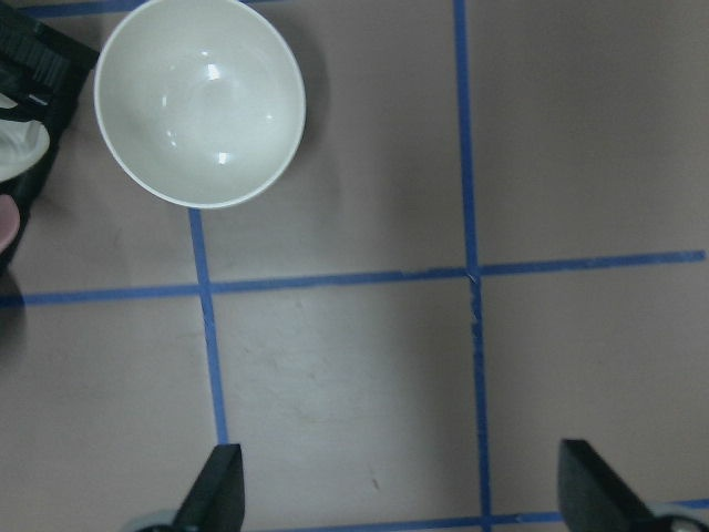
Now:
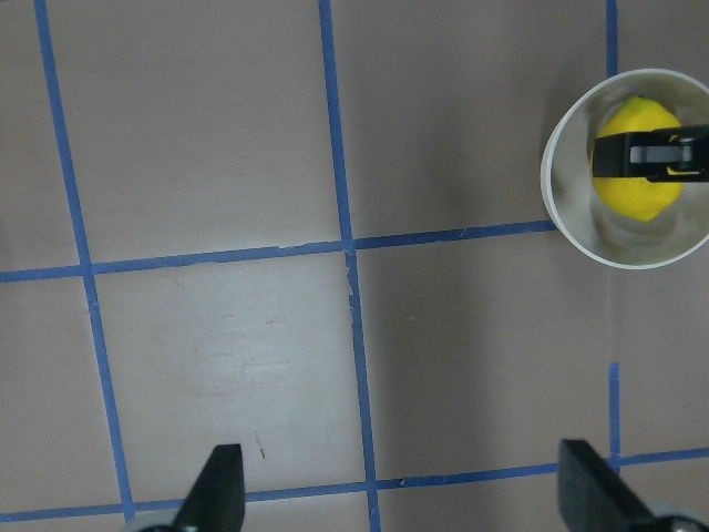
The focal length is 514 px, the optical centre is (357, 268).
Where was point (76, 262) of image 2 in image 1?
[195, 280]
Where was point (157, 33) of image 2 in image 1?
[293, 52]
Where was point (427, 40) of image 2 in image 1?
[567, 65]
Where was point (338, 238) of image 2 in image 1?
[463, 264]
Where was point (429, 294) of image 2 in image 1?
[555, 324]
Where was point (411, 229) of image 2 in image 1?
[540, 257]
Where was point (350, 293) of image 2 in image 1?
[473, 321]
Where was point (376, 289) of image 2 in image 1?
[500, 318]
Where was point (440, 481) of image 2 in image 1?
[556, 519]
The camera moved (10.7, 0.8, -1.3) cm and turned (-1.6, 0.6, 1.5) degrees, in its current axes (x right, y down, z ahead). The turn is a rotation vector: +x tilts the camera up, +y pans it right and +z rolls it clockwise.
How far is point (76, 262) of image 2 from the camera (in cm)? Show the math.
Same point in image 1: (195, 280)
Lens distortion: small
With the camera's turn undone = (195, 280) rotated by (1.6, -0.6, -1.5) degrees = (189, 270)
Disparity in x = 189 - 76 = 113 px
Pixels from centre = 189 - 357 = -168 px
Depth = (focal length * move right - pixels from centre * move ahead) / disparity = (514 * 10.7 - (-168) * (-1.3)) / 113 = (5499.8 - 218.4) / 113 = 5281.4 / 113 = 46.7 cm
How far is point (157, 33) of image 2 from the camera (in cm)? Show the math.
Same point in image 1: (293, 52)
Lens distortion: small
With the camera's turn undone = (293, 52) rotated by (1.6, -0.6, -1.5) degrees = (281, 36)
Disparity in x = 281 - 157 = 124 px
Pixels from centre = 281 - 357 = -76 px
Depth = (focal length * move right - pixels from centre * move ahead) / disparity = (514 * 10.7 - (-76) * (-1.3)) / 124 = (5499.8 - 98.8) / 124 = 5401 / 124 = 43.6 cm
